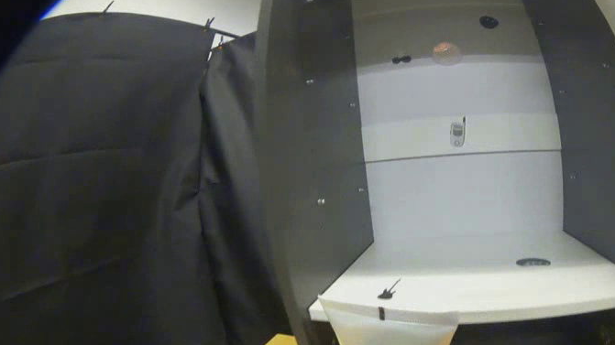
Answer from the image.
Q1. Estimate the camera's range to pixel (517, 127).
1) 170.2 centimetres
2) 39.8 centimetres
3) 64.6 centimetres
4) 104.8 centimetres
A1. 2) 39.8 centimetres

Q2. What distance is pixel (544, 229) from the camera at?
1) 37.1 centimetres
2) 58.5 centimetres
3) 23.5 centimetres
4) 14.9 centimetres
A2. 1) 37.1 centimetres

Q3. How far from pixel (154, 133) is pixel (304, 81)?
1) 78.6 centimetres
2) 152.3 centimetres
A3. 1) 78.6 centimetres

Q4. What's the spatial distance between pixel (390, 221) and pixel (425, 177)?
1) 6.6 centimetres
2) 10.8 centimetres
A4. 2) 10.8 centimetres

